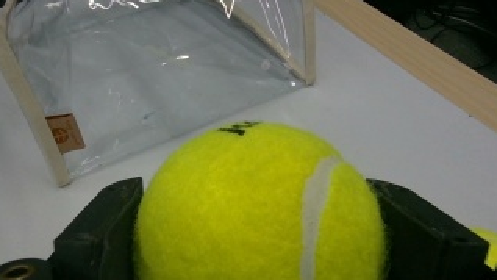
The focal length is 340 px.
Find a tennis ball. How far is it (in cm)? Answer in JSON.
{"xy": [260, 251], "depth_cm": 6.7}
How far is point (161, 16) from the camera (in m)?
0.394
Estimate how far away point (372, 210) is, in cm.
7.9
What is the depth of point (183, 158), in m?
0.080
